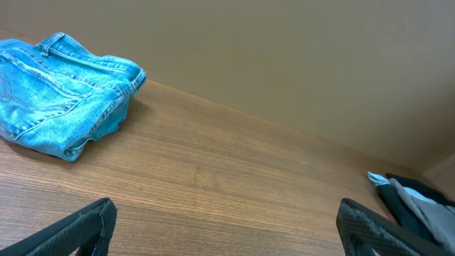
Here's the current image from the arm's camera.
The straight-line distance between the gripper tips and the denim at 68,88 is 351 millimeters.
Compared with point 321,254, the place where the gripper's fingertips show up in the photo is higher.
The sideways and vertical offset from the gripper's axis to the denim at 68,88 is 236 millimeters to the left and 24 millimeters down.
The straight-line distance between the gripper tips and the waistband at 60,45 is 435 millimeters.
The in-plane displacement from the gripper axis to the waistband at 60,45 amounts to 279 millimeters to the left and 29 millimeters up.
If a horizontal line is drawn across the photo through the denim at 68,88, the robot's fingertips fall below it.
